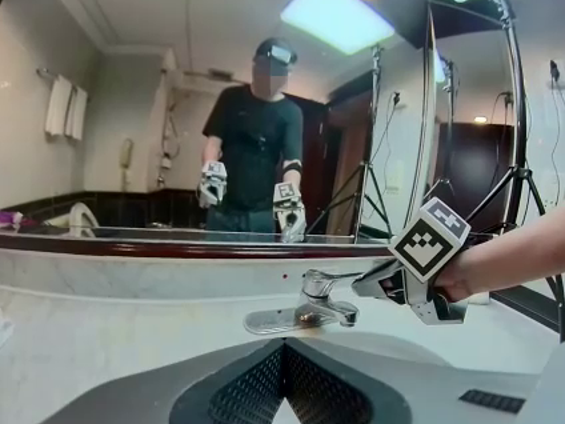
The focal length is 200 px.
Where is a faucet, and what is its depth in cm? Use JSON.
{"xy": [316, 306], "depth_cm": 35.9}
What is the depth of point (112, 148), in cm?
122.7
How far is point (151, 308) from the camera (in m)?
0.352
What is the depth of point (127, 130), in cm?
124.4
